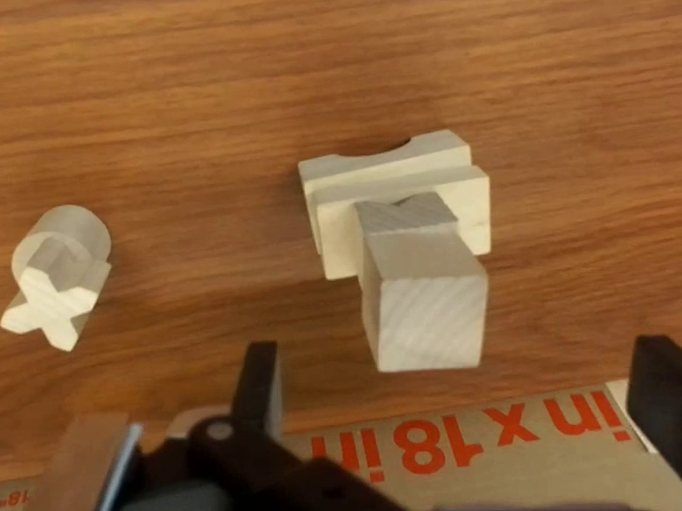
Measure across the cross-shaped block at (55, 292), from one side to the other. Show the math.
Actual size ≈ 2.8 cm
Edges: (39, 328), (73, 254)
Size in the image = √((73 - 39)² + (328 - 254)²) = 81 px
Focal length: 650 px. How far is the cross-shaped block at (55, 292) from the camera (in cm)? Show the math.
Depth = focal length · actual size / size in the image = 650 · 2.8 / 81 = 22.5 cm
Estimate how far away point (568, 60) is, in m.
0.248
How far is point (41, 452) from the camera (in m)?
0.301
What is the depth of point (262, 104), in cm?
24.2
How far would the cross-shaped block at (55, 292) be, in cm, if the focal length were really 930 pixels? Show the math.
Depth = focal length · actual size / size in the image = 930 · 2.8 / 81 = 32.1 cm
